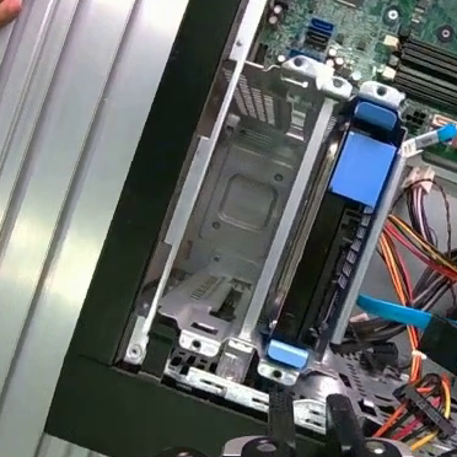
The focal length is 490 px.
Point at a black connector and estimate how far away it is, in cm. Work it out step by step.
Location: (434, 419)
Edges: (401, 388), (451, 436)
Span in pixels = sqrt((451 - 401)**2 + (436 - 388)**2) = 69 px
True span ~ 2.6 cm
Distance from the camera = focal length * true span / span in pixels = 490 * 2.6 / 69 = 18.5 cm
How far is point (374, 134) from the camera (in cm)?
20.4
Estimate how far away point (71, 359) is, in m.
0.19
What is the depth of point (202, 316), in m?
0.23
